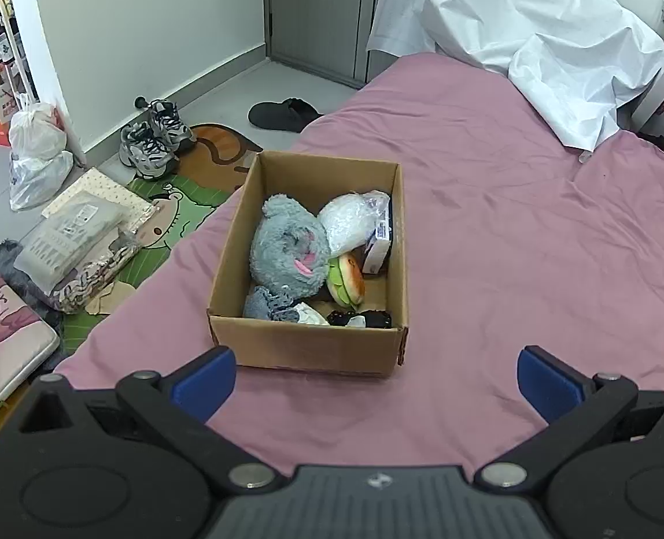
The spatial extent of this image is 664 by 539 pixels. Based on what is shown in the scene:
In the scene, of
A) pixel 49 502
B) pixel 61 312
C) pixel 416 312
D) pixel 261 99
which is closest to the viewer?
pixel 49 502

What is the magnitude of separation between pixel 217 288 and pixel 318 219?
13.3cm

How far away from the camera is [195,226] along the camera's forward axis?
1.11 meters

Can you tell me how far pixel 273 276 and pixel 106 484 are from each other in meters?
0.35

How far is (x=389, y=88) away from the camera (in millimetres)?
697

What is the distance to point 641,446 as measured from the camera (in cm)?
5.5

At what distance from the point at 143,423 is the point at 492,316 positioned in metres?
0.41

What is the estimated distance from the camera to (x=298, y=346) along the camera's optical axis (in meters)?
0.35

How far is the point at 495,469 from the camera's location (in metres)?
0.06

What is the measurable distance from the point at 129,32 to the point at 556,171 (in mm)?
1293

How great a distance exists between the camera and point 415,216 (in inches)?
20.25

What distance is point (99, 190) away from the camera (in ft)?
3.82

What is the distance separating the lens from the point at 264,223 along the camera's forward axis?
1.382 feet

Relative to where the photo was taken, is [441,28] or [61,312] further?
[61,312]

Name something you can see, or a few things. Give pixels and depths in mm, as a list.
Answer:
- grey plush toy [288, 246]: 414 mm
- pink bed sheet [557, 255]: 468 mm
- burger-shaped plush [347, 281]: 410 mm
- brown cardboard box [303, 344]: 341 mm
- white sheet [511, 6]: 773 mm

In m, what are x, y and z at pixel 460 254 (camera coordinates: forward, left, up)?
(0.478, -0.146, 0.017)

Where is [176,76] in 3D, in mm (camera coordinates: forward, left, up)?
(1394, 588, 692)

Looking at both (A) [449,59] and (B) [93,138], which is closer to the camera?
(A) [449,59]
